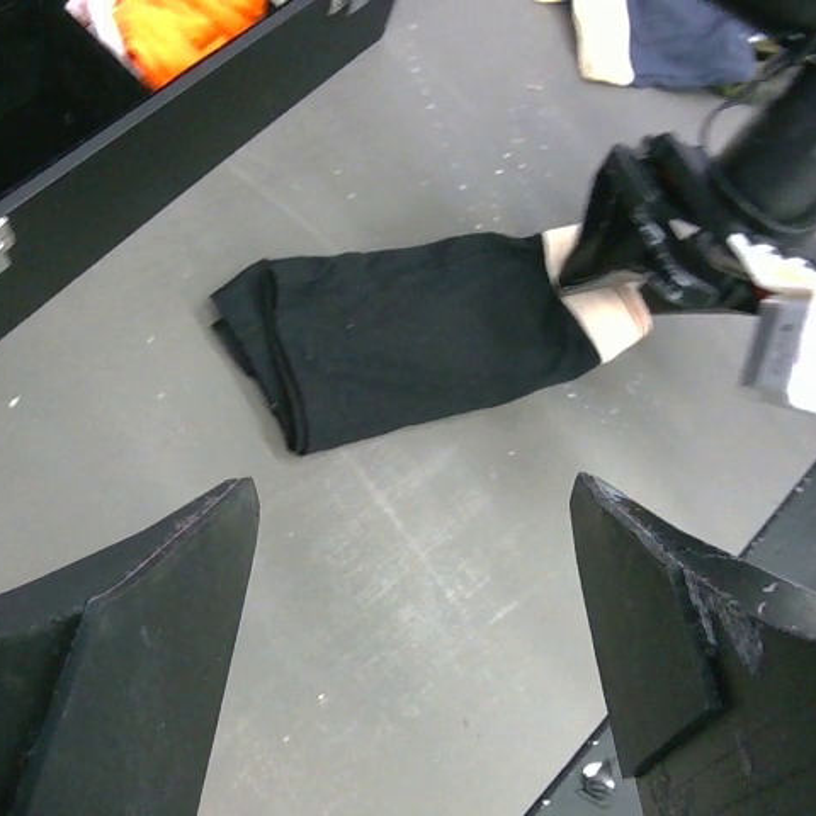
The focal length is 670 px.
[INFO] lateral correction for the bright orange cloth roll at pixel 169,34: Left.
[INFO] the bright orange cloth roll at pixel 169,34 offset from the fingertips along pointing direction: 24 centimeters.
